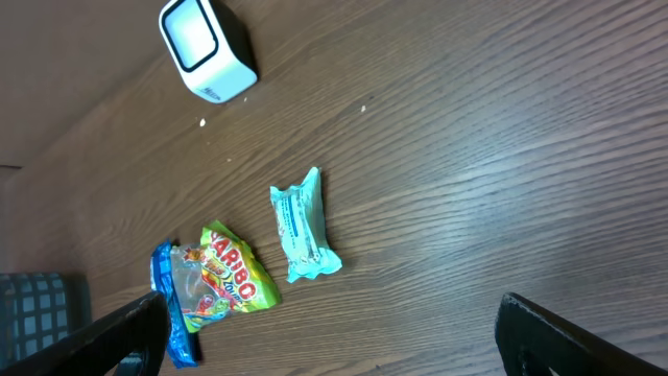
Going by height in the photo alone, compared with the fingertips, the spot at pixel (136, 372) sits lower.
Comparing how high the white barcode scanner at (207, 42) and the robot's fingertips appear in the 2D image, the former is higher.
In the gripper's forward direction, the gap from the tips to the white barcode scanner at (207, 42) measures 40 cm.
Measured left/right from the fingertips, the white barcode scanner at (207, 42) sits 16 cm left.
